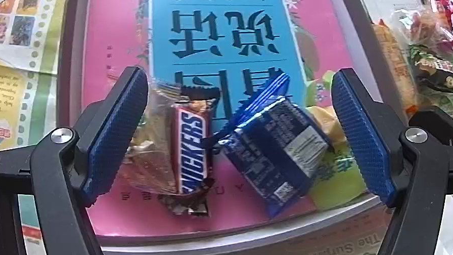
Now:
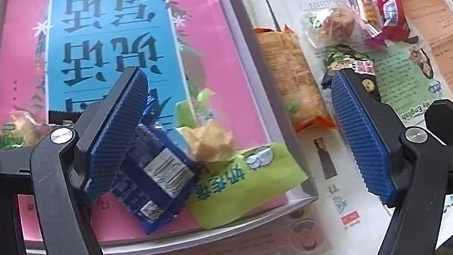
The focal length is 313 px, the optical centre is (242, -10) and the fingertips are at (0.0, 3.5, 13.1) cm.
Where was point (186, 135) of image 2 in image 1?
[317, 114]
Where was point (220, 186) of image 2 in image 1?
[346, 165]
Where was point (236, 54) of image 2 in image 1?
[345, 42]
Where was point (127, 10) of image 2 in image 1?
out of view
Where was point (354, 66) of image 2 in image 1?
[438, 64]
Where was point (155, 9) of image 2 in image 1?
out of view
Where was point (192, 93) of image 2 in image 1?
[308, 74]
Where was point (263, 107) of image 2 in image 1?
[373, 93]
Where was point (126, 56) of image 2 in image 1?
[242, 31]
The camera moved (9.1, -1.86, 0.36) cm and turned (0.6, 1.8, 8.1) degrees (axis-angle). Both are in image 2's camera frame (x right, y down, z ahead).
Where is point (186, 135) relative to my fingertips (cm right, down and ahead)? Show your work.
In image 1: (317, 114)
Lens distortion: too large to triangulate
Depth ~ 18.6 cm
Right of the camera ~ -3.7 cm
Down from the camera ~ 9.5 cm
From the fingertips = (right, down, depth) - fingertips = (-3.7, 9.5, 18.6) - (0.0, 3.5, 13.1) = (-3.7, 6.0, 5.5) cm
Would closing now pinch that exact spot? no
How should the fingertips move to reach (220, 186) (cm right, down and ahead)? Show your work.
In image 1: (346, 165)
Lens distortion: too large to triangulate
Depth ~ 16.9 cm
Right of the camera ~ -1.4 cm
Down from the camera ~ 12.4 cm
From the fingertips = (right, down, depth) - fingertips = (-1.4, 12.4, 16.9) - (0.0, 3.5, 13.1) = (-1.4, 8.9, 3.8) cm
Would closing now pinch that exact spot? no
